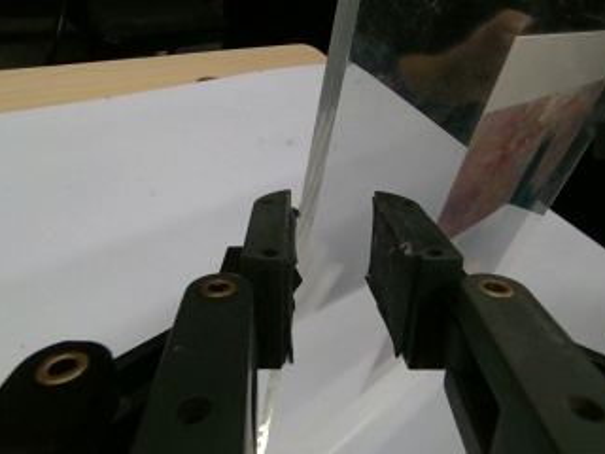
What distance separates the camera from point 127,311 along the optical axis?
277 mm

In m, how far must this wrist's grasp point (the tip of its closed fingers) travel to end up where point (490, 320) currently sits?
0.05

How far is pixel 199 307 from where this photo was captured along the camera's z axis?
68 millimetres

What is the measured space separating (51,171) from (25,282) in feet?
0.36

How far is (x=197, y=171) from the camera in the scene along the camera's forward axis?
0.39 meters

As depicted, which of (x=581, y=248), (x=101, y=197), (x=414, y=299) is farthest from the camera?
(x=581, y=248)

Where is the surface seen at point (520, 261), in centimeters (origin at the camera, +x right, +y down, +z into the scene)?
(23.2, 3.7, 43.2)

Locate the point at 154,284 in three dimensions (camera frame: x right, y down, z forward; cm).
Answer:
(-10.7, 4.2, 29.6)

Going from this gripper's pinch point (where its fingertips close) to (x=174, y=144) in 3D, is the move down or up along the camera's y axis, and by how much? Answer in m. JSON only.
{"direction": "up", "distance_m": 0.083}

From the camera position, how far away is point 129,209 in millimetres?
334

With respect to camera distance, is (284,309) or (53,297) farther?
(53,297)

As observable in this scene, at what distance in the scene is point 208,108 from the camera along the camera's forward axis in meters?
0.46

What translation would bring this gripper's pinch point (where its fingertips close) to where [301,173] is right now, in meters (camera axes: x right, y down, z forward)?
(-0.012, -0.058, 0.318)

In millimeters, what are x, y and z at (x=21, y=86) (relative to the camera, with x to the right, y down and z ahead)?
(-292, -147, 427)

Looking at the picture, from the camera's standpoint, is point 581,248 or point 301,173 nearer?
point 301,173

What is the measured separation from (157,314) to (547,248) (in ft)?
1.38

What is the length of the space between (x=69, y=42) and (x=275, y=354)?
1279mm

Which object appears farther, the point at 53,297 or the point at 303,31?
the point at 303,31

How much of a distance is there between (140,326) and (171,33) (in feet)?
3.27

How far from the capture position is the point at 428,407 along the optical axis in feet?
0.96

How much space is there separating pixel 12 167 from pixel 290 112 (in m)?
0.29

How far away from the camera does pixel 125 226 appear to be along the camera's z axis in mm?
322

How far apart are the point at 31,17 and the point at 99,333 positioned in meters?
1.70

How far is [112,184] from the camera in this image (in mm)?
346

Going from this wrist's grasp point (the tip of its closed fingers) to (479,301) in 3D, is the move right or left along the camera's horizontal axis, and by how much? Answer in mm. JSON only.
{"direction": "right", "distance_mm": 19}

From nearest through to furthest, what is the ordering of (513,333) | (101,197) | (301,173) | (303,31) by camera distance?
(513,333) < (101,197) < (301,173) < (303,31)

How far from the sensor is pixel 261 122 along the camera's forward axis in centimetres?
47.1
